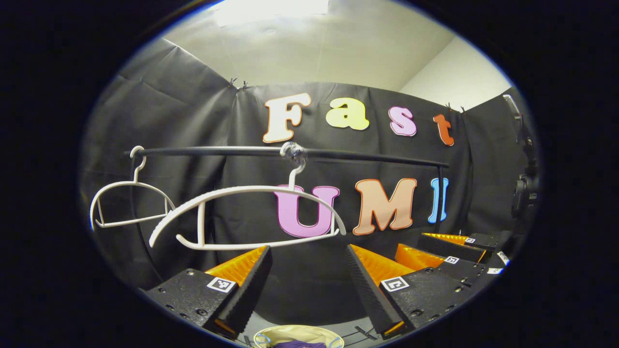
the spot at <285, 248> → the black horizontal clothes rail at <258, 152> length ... 571 mm
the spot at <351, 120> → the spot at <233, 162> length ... 636 mm
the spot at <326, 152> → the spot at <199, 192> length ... 637 mm
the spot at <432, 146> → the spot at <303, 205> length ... 794 mm
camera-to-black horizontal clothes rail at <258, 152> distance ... 220 mm
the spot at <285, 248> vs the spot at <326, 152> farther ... The spot at <285, 248>
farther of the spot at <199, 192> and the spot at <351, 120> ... The spot at <351, 120>
